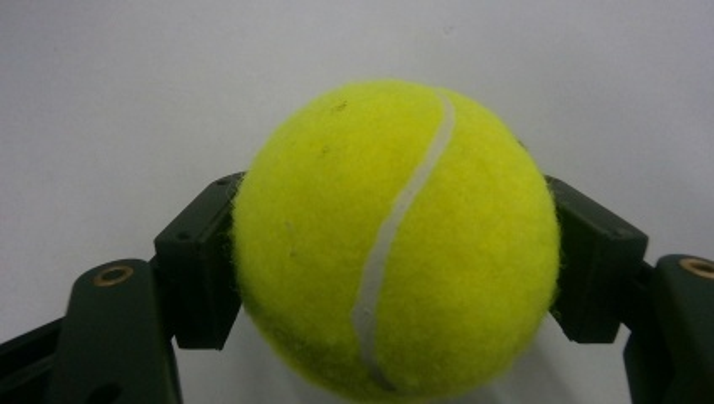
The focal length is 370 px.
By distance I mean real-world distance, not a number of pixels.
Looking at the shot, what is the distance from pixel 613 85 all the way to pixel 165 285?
0.151 metres

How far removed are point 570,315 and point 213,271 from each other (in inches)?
2.97

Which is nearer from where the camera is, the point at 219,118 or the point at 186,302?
the point at 186,302

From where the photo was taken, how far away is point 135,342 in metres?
0.055

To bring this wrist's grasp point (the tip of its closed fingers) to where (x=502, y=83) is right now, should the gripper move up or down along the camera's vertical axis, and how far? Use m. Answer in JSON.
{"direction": "up", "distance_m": 0.049}

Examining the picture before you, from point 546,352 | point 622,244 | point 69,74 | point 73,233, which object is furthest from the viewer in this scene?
point 69,74

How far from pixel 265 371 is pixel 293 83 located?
0.101 meters

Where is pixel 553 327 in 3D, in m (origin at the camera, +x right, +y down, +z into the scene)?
(0.058, 0.037, 0.107)

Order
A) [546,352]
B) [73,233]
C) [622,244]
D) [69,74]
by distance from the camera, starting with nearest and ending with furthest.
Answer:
1. [622,244]
2. [546,352]
3. [73,233]
4. [69,74]

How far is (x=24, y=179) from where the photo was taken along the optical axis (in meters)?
0.138

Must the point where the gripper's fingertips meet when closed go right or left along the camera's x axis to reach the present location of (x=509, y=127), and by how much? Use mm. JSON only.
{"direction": "right", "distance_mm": 44}

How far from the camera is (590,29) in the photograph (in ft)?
0.443

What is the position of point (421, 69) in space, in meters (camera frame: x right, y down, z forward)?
(0.024, -0.049, 0.136)

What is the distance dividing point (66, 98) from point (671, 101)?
22.6 centimetres

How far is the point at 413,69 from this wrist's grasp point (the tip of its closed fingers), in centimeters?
6.2

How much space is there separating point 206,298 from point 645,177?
5.27 inches

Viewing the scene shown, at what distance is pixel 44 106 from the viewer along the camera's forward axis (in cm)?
14.7

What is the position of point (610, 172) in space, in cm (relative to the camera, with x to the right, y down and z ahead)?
(8.3, -0.9, 11.9)

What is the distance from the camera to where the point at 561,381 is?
4.04 inches

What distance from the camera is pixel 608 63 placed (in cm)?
13.0

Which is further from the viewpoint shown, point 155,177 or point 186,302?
point 155,177

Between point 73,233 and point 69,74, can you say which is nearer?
point 73,233

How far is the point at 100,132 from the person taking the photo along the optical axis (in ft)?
0.463

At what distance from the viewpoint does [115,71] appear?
0.488 feet

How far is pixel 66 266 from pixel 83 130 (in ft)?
0.175

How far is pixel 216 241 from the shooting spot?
0.074 meters

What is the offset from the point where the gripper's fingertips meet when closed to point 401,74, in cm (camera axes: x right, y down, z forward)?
(0.8, -5.4, 2.4)
